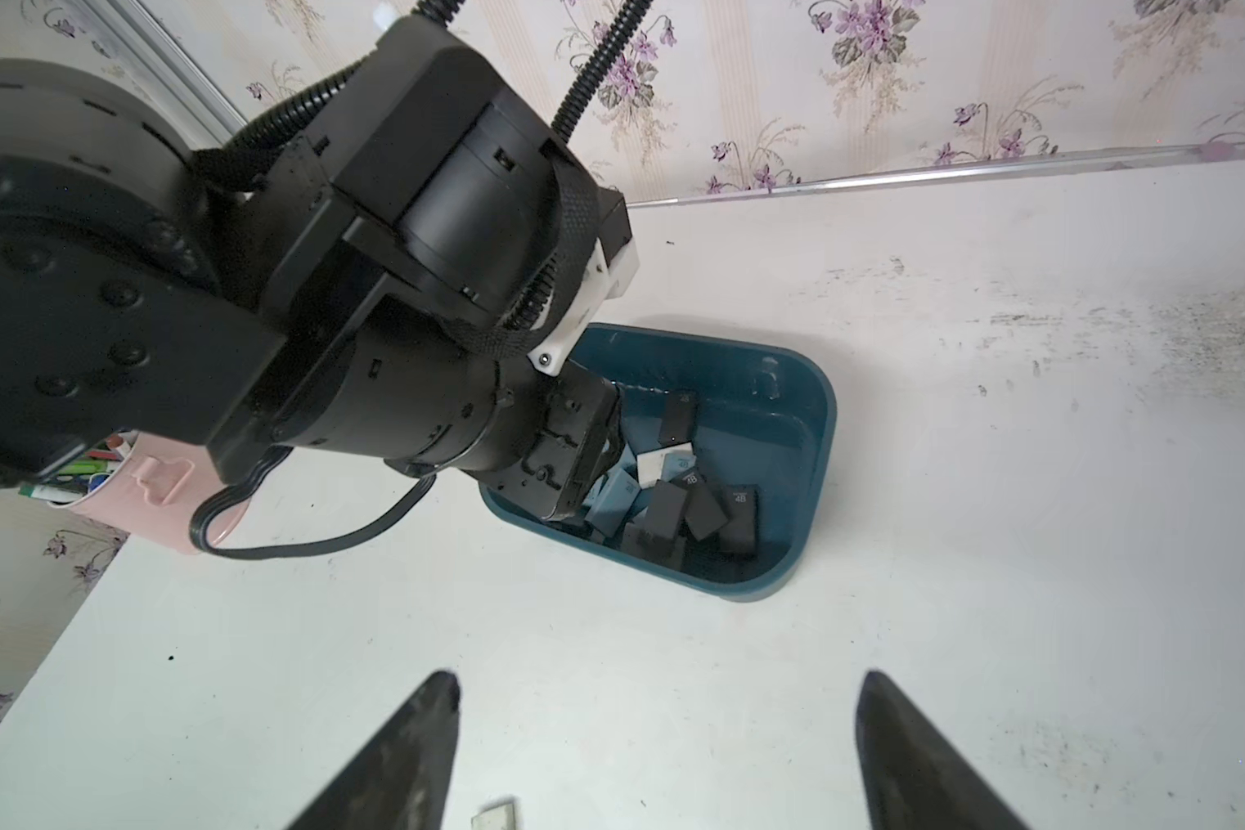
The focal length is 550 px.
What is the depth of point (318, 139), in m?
0.14
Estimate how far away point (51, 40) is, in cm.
56.7
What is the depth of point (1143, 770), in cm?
27.2
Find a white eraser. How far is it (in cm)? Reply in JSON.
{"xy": [649, 461], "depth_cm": 43.2}
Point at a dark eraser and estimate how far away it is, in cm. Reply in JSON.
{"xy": [736, 536], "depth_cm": 37.9}
